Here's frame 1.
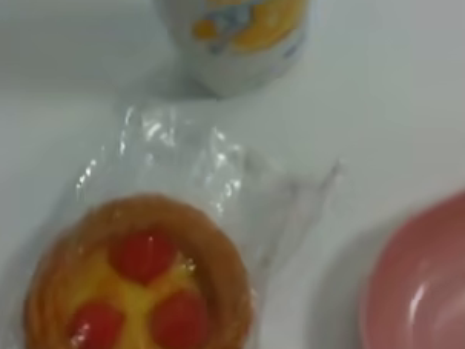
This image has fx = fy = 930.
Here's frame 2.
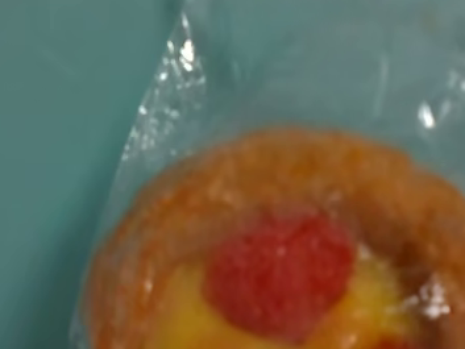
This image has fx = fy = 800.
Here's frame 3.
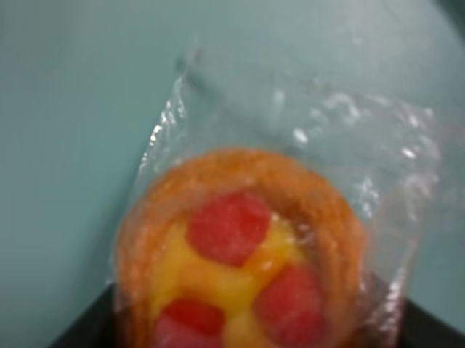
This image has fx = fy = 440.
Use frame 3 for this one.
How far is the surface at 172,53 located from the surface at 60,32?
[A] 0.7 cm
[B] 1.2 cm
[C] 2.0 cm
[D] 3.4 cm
D
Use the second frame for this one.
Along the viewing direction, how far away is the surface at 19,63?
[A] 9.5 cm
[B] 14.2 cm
B
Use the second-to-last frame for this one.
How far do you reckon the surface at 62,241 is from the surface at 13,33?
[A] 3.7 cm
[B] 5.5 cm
A
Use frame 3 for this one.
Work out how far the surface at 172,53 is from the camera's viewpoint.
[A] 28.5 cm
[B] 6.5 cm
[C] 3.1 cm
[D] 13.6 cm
D
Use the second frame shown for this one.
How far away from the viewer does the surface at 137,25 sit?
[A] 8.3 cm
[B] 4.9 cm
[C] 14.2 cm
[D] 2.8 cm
C
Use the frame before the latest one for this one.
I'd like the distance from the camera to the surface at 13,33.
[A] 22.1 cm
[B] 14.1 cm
B
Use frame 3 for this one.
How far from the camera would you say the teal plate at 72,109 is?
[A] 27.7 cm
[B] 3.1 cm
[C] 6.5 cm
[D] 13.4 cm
D
